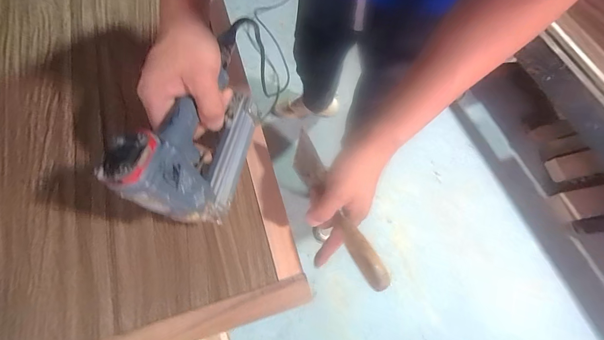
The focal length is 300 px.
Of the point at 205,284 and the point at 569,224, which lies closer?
the point at 205,284

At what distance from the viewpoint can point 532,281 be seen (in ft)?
3.48

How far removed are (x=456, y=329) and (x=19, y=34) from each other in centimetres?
138.6

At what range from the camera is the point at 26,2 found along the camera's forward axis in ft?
1.80

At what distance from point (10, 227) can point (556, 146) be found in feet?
5.51

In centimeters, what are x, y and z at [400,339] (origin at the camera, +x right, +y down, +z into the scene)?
(33.7, 58.3, 102.6)

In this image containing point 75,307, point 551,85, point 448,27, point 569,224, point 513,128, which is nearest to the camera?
point 448,27

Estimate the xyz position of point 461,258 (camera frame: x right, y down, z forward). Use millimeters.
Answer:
(599, 331, 1119)

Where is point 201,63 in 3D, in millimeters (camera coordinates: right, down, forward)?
(-97, -102, 288)

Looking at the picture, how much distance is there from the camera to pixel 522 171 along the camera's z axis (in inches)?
49.50

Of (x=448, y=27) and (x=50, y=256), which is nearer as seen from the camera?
(x=448, y=27)

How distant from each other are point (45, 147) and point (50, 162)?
1.13 inches

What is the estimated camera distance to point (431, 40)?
33.7cm

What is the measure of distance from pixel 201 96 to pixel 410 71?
0.23 meters

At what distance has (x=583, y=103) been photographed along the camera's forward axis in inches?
37.44

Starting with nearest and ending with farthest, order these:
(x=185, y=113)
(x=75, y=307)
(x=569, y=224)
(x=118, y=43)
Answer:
1. (x=185, y=113)
2. (x=75, y=307)
3. (x=118, y=43)
4. (x=569, y=224)

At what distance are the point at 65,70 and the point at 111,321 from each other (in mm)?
410

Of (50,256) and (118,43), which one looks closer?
(50,256)

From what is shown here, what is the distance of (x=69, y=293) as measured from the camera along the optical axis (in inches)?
14.66

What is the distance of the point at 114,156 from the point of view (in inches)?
9.55

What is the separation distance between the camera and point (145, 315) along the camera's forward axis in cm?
36.5

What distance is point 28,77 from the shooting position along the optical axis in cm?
48.9

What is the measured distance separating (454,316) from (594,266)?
0.58 metres
